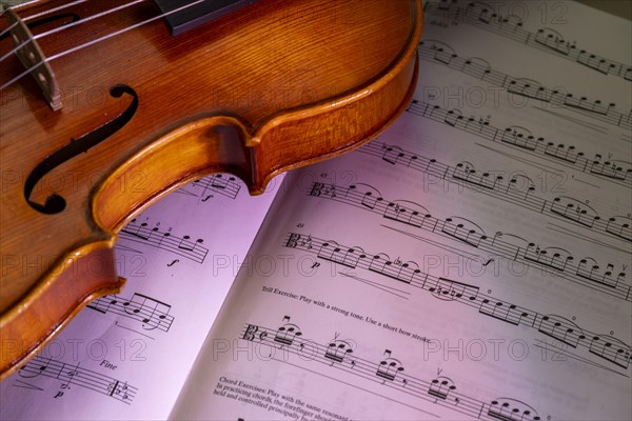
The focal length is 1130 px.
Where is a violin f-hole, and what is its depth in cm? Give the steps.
Location: (77, 149)
Endpoints: (28, 203), (134, 91)
Span in pixels = √((134 − 28)² + (203 − 91)²) = 154 px
Physical span ≈ 6.5 cm
Depth = focal length × physical span / span in pixels = 1130 × 6.5 / 154 = 47.7 cm
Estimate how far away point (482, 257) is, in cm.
54.4
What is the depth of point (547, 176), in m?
0.569
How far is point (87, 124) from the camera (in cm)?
48.2
